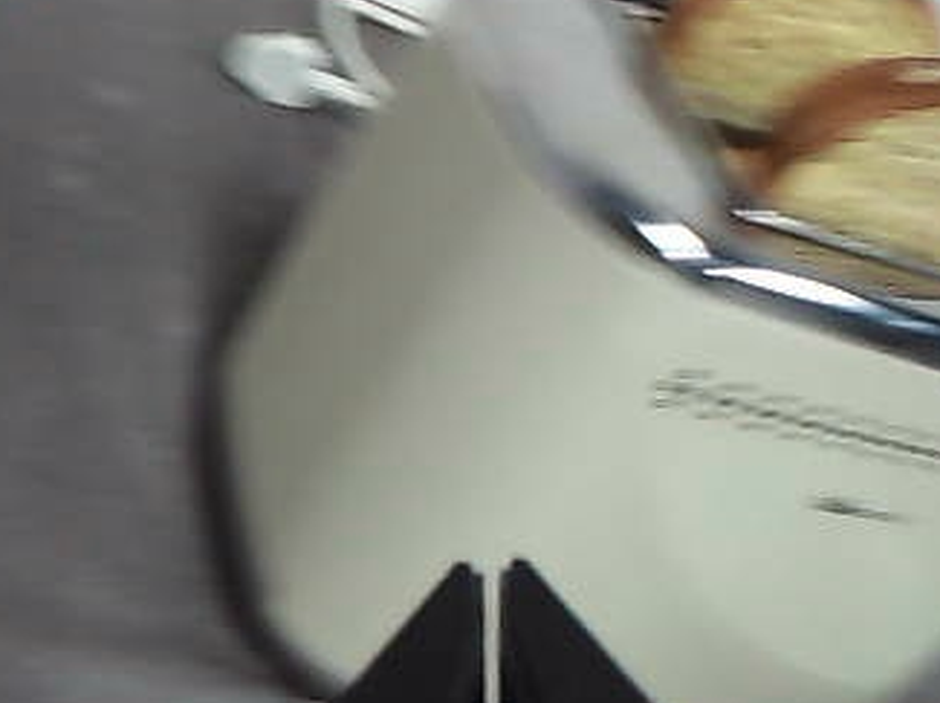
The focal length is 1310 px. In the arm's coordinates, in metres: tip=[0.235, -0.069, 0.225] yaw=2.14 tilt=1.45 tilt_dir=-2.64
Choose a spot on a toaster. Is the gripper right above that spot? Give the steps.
Toaster: at (782, 446)
Going straight down, the gripper lands: below the image
Error right in the image ≈ 0.109 m
Error up in the image ≈ 0.168 m
Image right, in the arm's axes = (cos(yaw), sin(yaw)) = (cos(2.14), sin(2.14)) = (-0.539, 0.842)
Image up, in the arm's axes = (-sin(yaw), cos(yaw)) = (-0.842, -0.539)
Move = error right × image right + error up × image up = 0.109 × (-0.539, 0.842) + 0.168 × (-0.842, -0.539) = (-0.200, 0.001) m
Target = tip + move = (0.235, -0.069) + (-0.200, 0.001) = (0.035, -0.068) m
Distance to move = √((-0.200)² + 0.001²) = 0.200 m
Lined up (within 0.02 m)? 0.200 ≥ 0.02, so no
